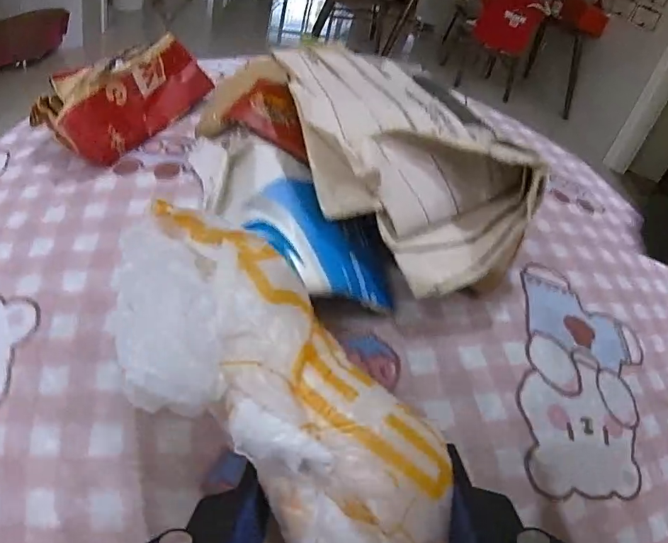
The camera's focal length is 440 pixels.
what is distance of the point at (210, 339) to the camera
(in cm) 10.1 centimetres.
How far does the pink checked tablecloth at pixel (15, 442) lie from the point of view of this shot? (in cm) 11.2 centimetres.
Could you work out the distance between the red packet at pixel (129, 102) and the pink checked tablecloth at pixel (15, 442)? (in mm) 204 millimetres.
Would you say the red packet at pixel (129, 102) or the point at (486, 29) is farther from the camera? The point at (486, 29).
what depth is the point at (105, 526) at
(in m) 0.102 metres.
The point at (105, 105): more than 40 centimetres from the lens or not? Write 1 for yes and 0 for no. 0
